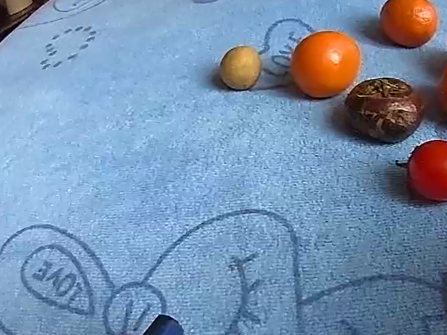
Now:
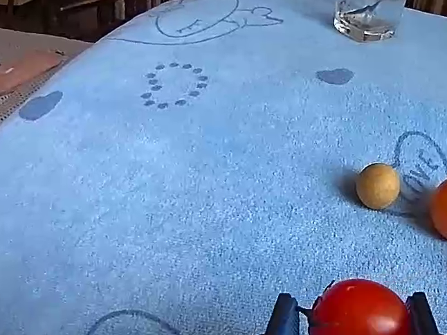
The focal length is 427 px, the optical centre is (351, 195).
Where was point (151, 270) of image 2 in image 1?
[46, 190]
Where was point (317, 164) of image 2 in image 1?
[190, 67]
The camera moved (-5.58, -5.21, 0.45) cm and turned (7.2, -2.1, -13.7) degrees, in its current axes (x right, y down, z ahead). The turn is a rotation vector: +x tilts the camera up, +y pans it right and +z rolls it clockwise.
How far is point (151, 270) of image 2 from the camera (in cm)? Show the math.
Same point in image 1: (46, 190)
Lens distortion: too large to triangulate
Estimated depth ≈ 18.2 cm
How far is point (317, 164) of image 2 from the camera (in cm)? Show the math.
Same point in image 1: (190, 67)
Lens distortion: too large to triangulate
Estimated depth ≈ 26.1 cm
